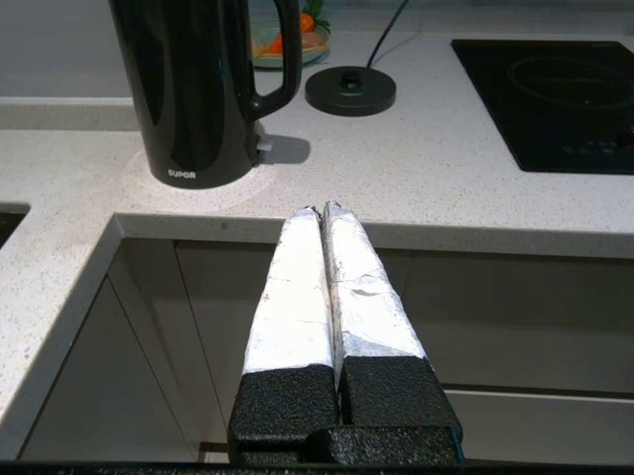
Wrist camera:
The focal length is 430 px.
**is the point at (105,398) more distant from the lens than the point at (576,94)
Answer yes or no.**
no

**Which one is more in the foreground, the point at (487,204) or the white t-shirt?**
not found

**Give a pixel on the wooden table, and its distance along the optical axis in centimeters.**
not visible

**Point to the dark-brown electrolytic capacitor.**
not in frame

**In this picture, how far from the camera is the point at (570,435)? I need it in centimeters.**
89.1 centimeters

